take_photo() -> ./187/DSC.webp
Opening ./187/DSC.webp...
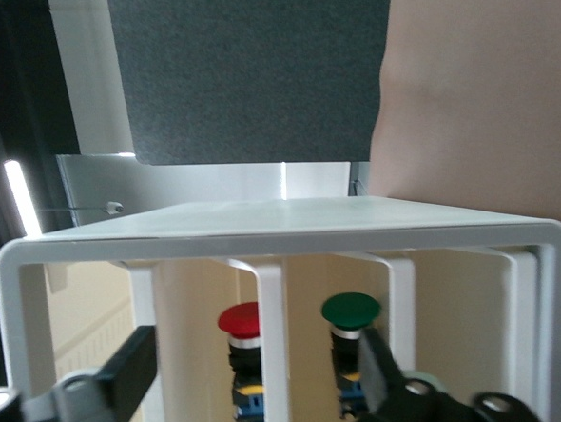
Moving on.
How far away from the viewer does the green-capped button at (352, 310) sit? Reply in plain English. In this image, the depth of the green-capped button at (352, 310) is roughly 24.3cm.
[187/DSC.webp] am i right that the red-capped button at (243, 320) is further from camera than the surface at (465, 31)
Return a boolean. false
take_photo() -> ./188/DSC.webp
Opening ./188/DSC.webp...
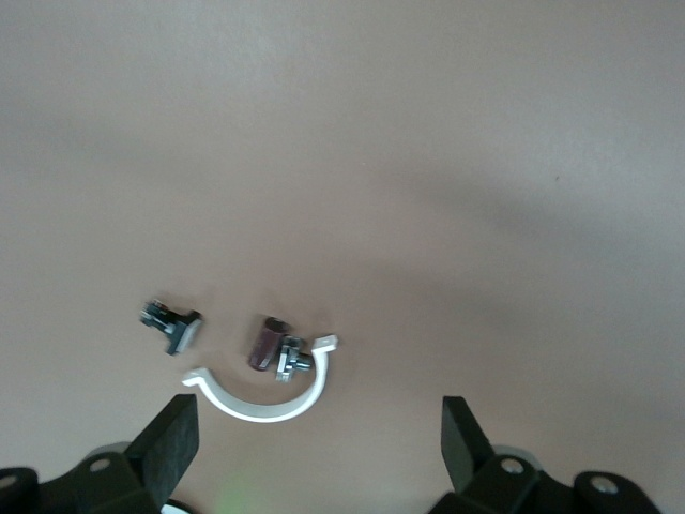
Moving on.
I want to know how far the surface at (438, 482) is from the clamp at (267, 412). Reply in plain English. A string stretched from the surface at (438, 482) to the clamp at (267, 412) would measure 26.8cm.
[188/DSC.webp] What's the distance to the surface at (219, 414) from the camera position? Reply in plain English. The surface at (219, 414) lies at roughly 55.7cm from the camera.
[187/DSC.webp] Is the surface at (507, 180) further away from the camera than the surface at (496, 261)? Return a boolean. true
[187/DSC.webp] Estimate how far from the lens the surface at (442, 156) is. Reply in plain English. The depth of the surface at (442, 156) is 34.2cm.
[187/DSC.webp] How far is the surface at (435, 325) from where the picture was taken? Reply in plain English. The camera depth at the surface at (435, 325) is 23.3cm.
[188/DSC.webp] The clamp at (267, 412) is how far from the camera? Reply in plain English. In camera coordinates, the clamp at (267, 412) has a depth of 53.7cm.
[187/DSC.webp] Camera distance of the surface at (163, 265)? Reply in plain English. Judging by eye, the surface at (163, 265) is 19.9cm from the camera.
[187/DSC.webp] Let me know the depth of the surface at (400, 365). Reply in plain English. The estimated depth of the surface at (400, 365) from the camera is 19.0cm.
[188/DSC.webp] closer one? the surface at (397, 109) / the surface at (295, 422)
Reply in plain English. Between the surface at (295, 422) and the surface at (397, 109), the nearer to the camera turns out to be the surface at (397, 109).
